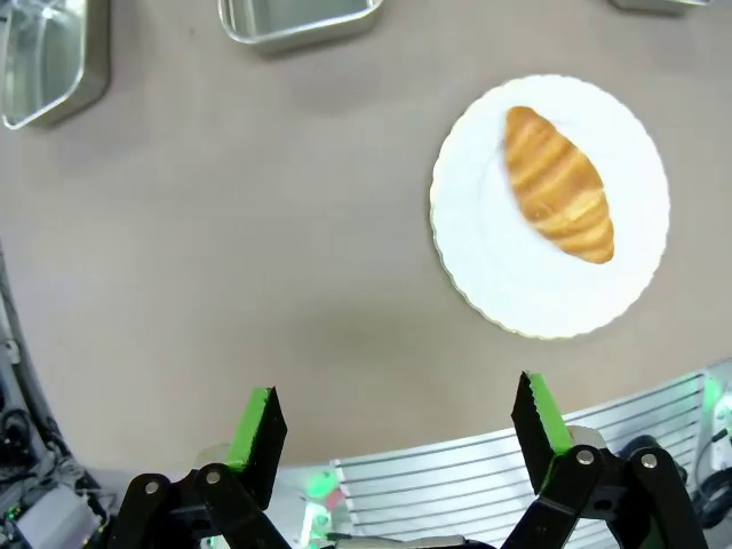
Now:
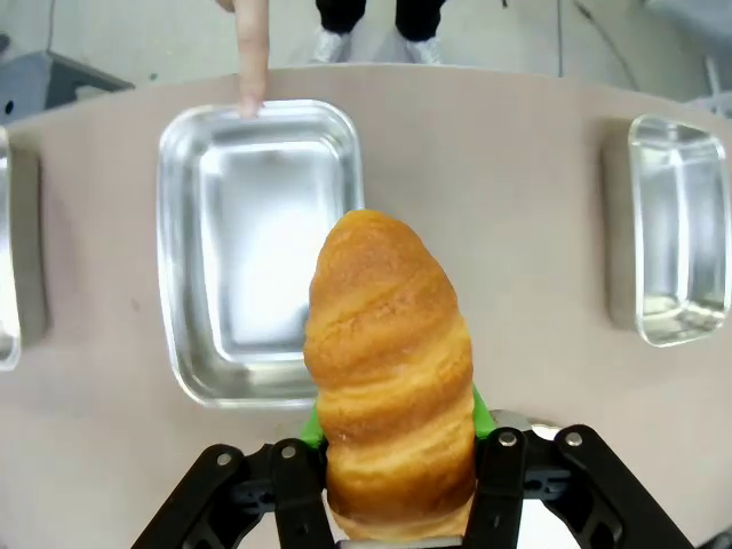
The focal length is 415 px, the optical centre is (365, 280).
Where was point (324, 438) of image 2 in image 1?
on the gripper
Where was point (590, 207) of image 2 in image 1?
out of view
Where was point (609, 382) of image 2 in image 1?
[632, 58]
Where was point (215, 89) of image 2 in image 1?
out of view
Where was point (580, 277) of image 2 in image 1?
out of view
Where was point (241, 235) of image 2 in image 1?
out of view
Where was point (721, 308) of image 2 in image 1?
out of view
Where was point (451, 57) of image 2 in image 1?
out of view
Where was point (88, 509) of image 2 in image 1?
[131, 270]
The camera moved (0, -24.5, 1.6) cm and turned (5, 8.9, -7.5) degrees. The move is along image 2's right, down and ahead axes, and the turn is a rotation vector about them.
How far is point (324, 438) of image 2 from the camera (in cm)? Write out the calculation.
Same point in image 1: it moves with the camera, so can't triangulate
Depth ≈ 11.1 cm
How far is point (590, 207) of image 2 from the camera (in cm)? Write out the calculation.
Same point in image 1: out of view, so can't triangulate
Depth ≈ 31.3 cm
